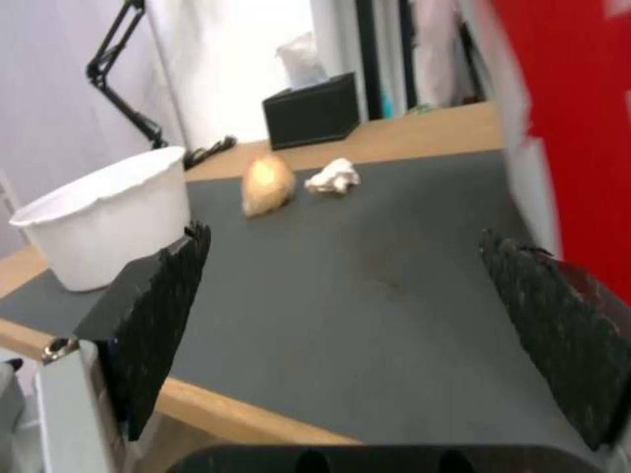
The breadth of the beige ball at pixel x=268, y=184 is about 7.9 cm.
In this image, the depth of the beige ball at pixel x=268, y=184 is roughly 47.3 cm.
